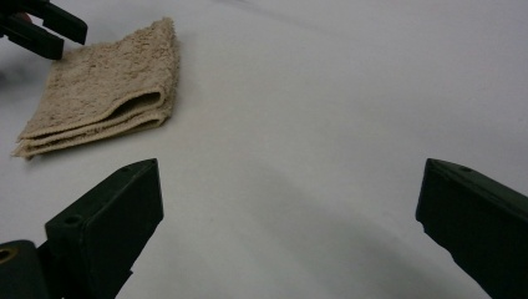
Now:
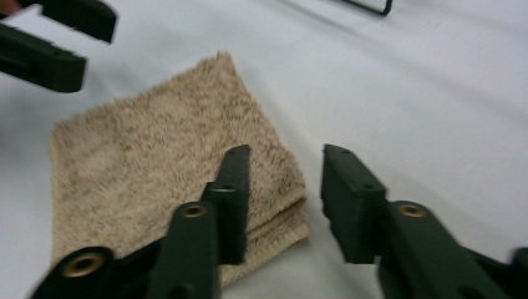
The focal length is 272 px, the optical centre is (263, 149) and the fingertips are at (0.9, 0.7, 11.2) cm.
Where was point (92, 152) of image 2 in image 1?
[74, 66]
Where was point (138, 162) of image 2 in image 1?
[95, 74]
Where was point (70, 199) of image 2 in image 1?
[52, 88]
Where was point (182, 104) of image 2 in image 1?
[132, 45]
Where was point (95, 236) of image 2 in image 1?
[58, 106]
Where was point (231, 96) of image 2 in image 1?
[157, 44]
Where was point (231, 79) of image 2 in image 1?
[160, 34]
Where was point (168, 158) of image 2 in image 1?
[112, 74]
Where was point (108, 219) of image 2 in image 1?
[67, 99]
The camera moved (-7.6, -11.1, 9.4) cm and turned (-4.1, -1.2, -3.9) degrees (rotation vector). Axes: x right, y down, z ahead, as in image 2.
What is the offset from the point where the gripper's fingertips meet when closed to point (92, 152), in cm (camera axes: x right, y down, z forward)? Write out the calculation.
Match in image 1: (74, 66)
Lens distortion: small
Corrected for the turn = (74, 66) rotated by (4.1, 1.2, 3.9) degrees = (84, 33)
Parallax in y = 33 - 152 = -119 px
Pixels from centre = 33 - 149 = -116 px
Depth = (focal length * move down - pixels from centre * move ahead) / parallax = (272 * (-11.1) - (-116) * 9.4) / (-119) = (-3019.2 - (-1090.4)) / (-119) = -1928.8 / (-119) = 16.2 cm
Right of the camera = (x - centre x) * depth / focal length = (92 - 263) * 16.2 / 272 = -10.2 cm
Down from the camera = (y - centre y) * depth / focal length = (152 - 149) * 16.2 / 272 = 0.2 cm
Offset = (right, down, depth) - fingertips = (-10.2, 0.2, 16.2) - (0.9, 0.7, 11.2) = (-11.1, -0.5, 5.0) cm
Would closing now pinch that exact spot? no
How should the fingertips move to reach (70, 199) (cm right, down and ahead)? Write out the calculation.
Match in image 1: (52, 88)
Lens distortion: small
Corrected for the turn = (52, 88) rotated by (4.1, 1.2, 3.9) degrees = (62, 54)
Parallax in y = 54 - 199 = -145 px
Pixels from centre = 54 - 149 = -95 px
Depth = (focal length * move down - pixels from centre * move ahead) / parallax = (272 * (-11.1) - (-95) * 9.4) / (-145) = (-3019.2 - (-893)) / (-145) = -2126.2 / (-145) = 14.7 cm
Right of the camera ~ -10.6 cm
Down from the camera ~ 2.8 cm
Offset = (right, down, depth) - fingertips = (-10.6, 2.8, 14.7) - (0.9, 0.7, 11.2) = (-11.5, 2.1, 3.5) cm
Would closing now pinch that exact spot? no
